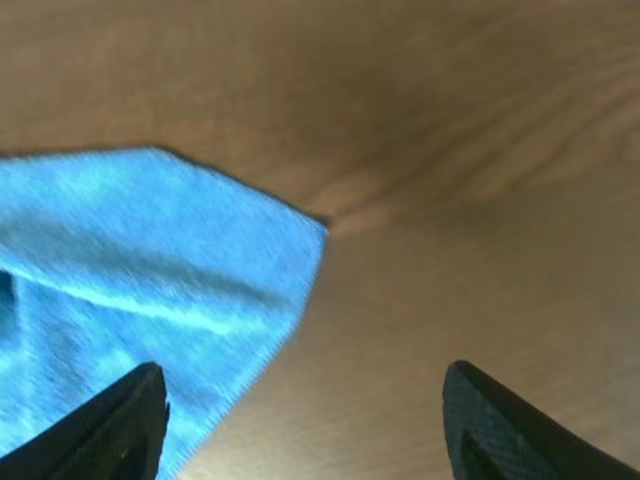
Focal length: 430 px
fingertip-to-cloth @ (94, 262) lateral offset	Left 13cm.
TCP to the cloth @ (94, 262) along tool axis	16cm.
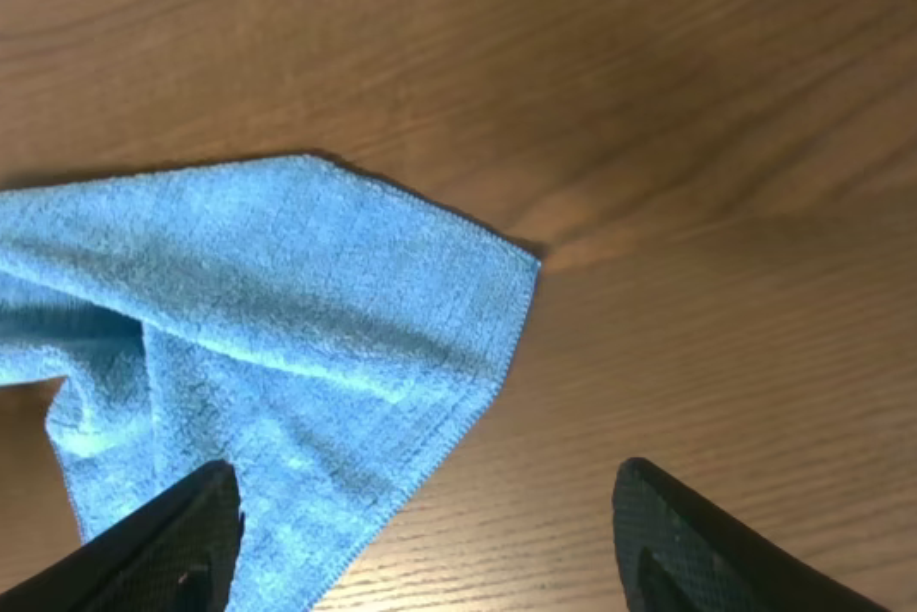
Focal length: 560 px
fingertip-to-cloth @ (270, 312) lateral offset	Left 7cm.
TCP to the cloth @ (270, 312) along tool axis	17cm.
